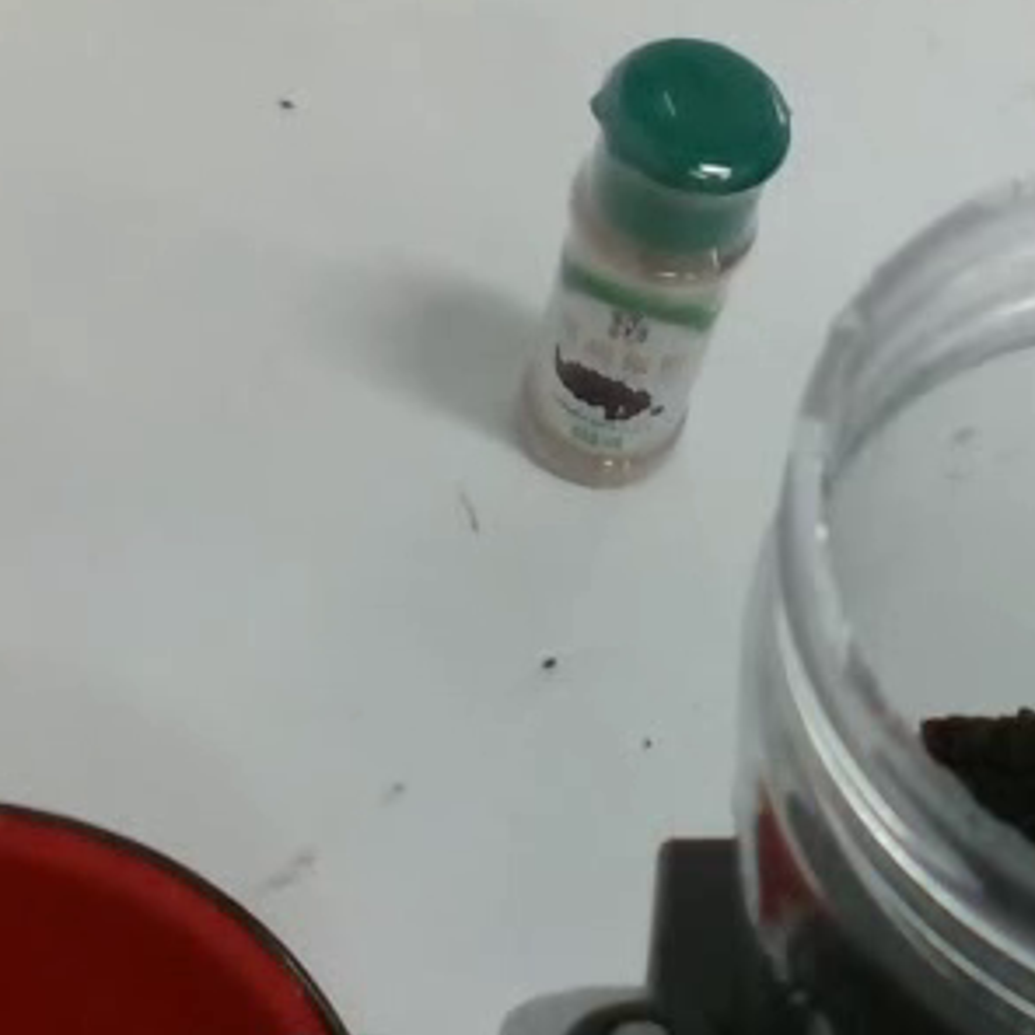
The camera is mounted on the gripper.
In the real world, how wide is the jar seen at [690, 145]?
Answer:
3.3 centimetres
